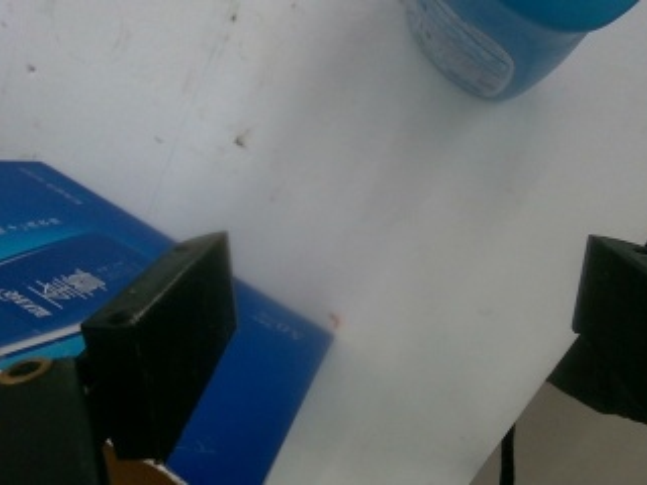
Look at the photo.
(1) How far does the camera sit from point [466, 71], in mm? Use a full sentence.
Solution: The range from the camera to point [466, 71] is 211 millimetres.
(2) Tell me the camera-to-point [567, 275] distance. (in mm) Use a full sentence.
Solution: In camera coordinates, point [567, 275] has a depth of 267 millimetres.
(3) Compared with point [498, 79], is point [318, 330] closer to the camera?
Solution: no
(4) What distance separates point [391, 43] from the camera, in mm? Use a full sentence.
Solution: The distance from the camera to point [391, 43] is 263 millimetres.
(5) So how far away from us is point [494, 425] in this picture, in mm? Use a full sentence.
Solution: Point [494, 425] has a depth from the camera of 297 millimetres.
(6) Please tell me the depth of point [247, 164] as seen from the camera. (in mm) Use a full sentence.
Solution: The camera is separated from point [247, 164] by 297 millimetres.
